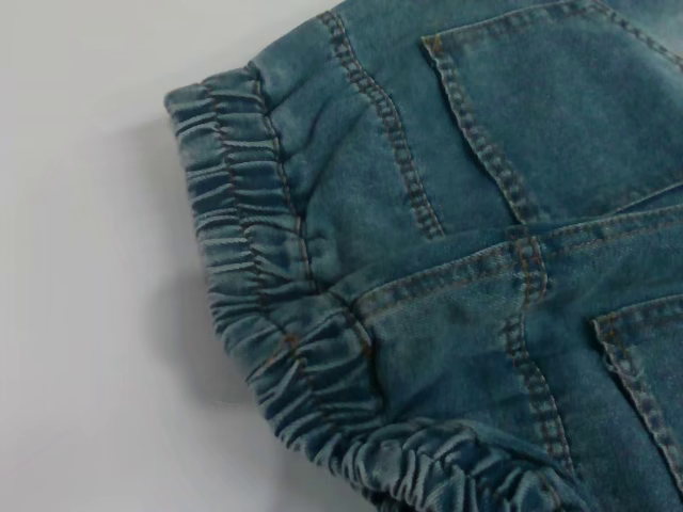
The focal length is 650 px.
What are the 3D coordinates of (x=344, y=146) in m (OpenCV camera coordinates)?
(0.004, -0.050, 0.289)

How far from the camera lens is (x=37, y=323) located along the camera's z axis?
0.253 m

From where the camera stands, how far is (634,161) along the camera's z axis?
1.015 feet

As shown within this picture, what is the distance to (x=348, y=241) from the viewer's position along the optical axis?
0.270m

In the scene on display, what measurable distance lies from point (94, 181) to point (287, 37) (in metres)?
0.108

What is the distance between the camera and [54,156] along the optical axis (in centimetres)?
28.4

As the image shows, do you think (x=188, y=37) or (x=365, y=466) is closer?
(x=365, y=466)

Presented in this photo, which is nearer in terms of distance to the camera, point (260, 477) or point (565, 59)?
point (260, 477)

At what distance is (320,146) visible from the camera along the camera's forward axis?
28.7 centimetres

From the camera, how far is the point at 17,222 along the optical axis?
10.62 inches

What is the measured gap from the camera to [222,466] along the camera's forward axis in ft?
0.782

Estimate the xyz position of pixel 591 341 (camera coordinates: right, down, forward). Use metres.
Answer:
(0.104, 0.033, 0.265)

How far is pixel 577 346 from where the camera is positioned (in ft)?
0.863

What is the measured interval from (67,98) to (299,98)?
4.12 inches

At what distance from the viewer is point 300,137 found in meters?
0.286

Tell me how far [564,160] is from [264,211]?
5.65 inches

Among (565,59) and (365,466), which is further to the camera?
(565,59)

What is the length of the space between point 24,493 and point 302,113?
18.5cm

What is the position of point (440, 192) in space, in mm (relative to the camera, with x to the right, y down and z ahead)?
(47, -30, 289)

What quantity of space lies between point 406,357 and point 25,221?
0.165 m

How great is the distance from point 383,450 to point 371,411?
18 millimetres
